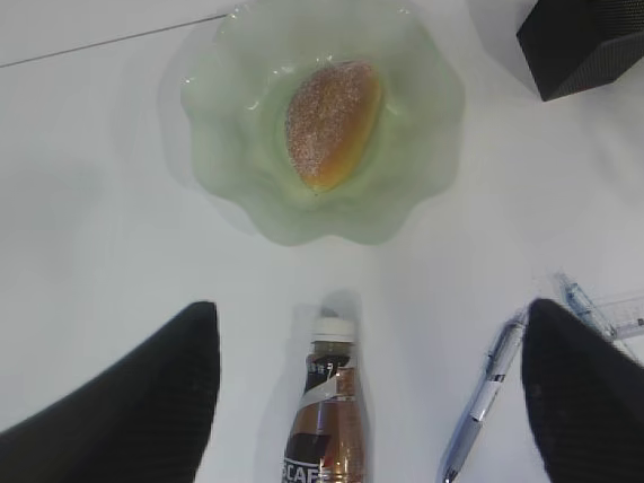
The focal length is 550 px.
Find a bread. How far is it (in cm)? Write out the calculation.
Pixel: (331, 137)
Edges: (304, 182), (354, 61)
Size in pixels = √((354 - 304)² + (182 - 61)²) = 131 px
Physical size ≈ 10.5 cm
Depth = focal length × physical size / size in pixels = 550 × 10.5 / 131 = 44.1 cm
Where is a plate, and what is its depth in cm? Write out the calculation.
Pixel: (227, 111)
Edges: (187, 116), (463, 112)
Size in pixels = √((463 - 187)² + (116 - 112)²) = 276 px
Physical size ≈ 21.4 cm
Depth = focal length × physical size / size in pixels = 550 × 21.4 / 276 = 42.6 cm
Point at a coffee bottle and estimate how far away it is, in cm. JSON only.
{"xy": [326, 422], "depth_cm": 38.0}
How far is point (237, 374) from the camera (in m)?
0.430
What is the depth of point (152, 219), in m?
0.453
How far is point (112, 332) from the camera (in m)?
0.431
